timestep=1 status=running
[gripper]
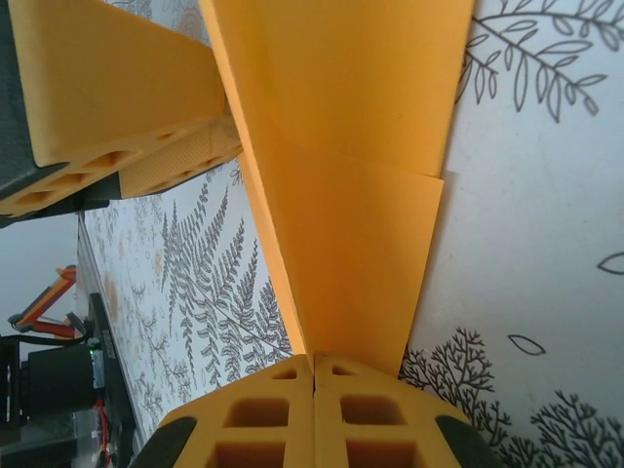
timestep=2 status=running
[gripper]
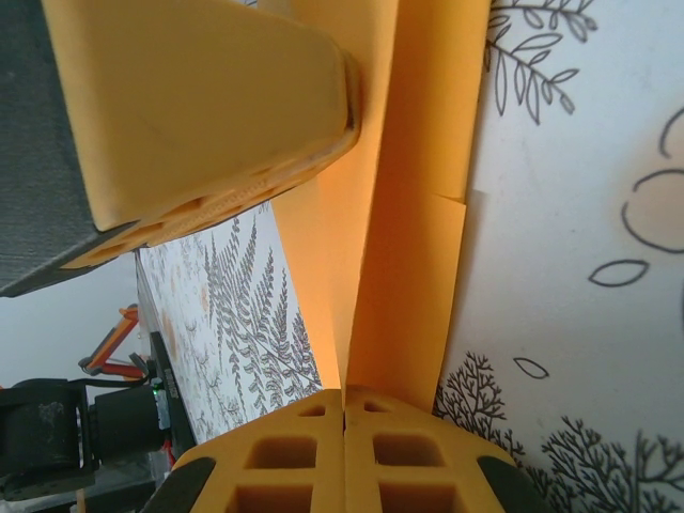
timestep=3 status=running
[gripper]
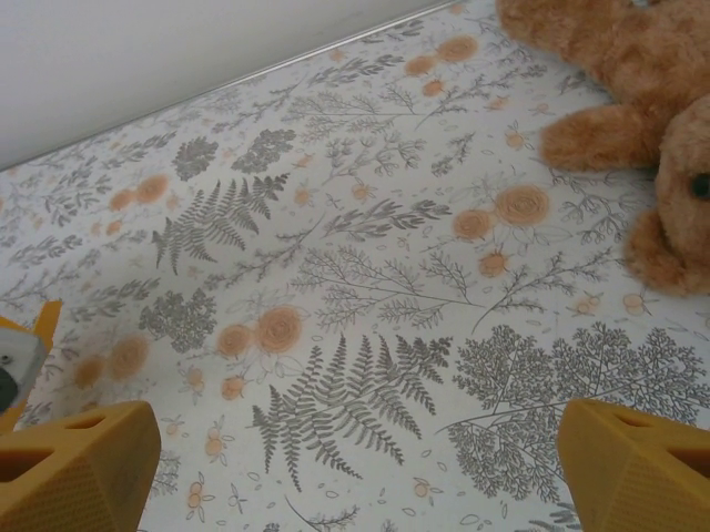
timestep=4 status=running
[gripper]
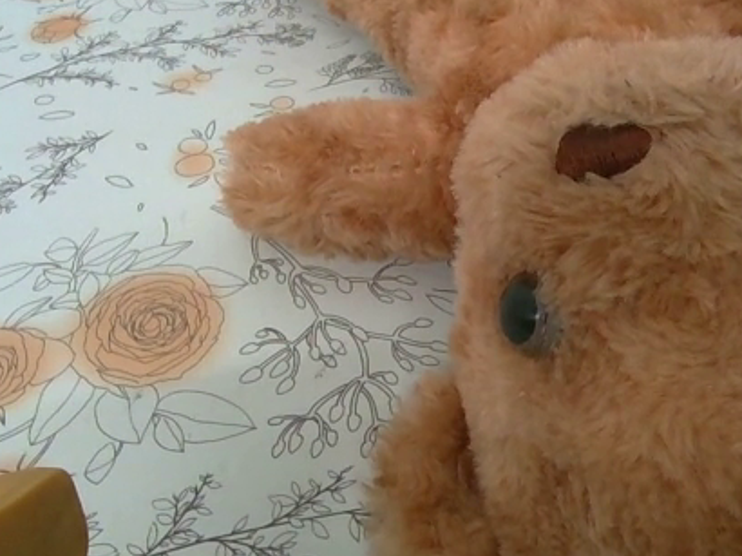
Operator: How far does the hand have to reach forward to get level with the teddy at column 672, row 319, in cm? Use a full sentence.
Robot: The forward offset of the teddy at column 672, row 319 from the gripper's fingertips along the tool axis is 2.4 cm.
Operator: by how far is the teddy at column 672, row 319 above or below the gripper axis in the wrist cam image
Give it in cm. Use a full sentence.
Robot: To bring the jaws onto the teddy at column 672, row 319 vertically in the wrist view, the gripper should travel 1.3 cm up.
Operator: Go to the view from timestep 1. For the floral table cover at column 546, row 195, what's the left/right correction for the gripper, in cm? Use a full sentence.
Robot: The lateral shift required before the jaws line up with the floral table cover at column 546, row 195 is 3.6 cm right.
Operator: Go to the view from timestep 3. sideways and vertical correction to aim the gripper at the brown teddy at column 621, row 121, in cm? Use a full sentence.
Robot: The lateral and vertical move bringing the gripper in line with the brown teddy at column 621, row 121 is 18.5 cm right and 2.8 cm up.
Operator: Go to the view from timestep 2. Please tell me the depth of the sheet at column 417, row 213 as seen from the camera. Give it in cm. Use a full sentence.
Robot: The sheet at column 417, row 213 lies at roughly 7.4 cm from the camera.
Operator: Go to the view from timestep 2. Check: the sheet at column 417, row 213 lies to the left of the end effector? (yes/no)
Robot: no
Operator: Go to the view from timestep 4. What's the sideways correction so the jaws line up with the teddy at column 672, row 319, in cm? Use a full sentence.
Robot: The left/right gap between the gripper fingers and the teddy at column 672, row 319 measures 3.5 cm right.
